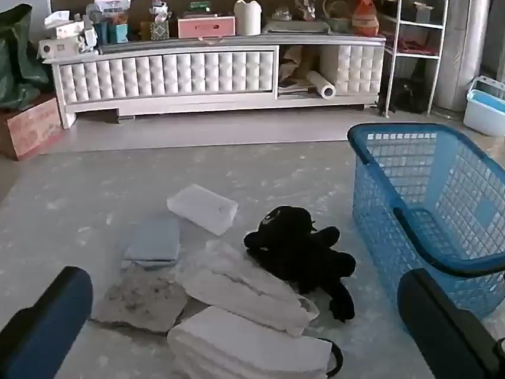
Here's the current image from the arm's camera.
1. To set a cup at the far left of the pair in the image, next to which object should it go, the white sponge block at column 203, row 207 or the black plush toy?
the white sponge block
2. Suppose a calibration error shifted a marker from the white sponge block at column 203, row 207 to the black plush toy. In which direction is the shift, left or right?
right
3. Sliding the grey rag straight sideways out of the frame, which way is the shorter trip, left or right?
left
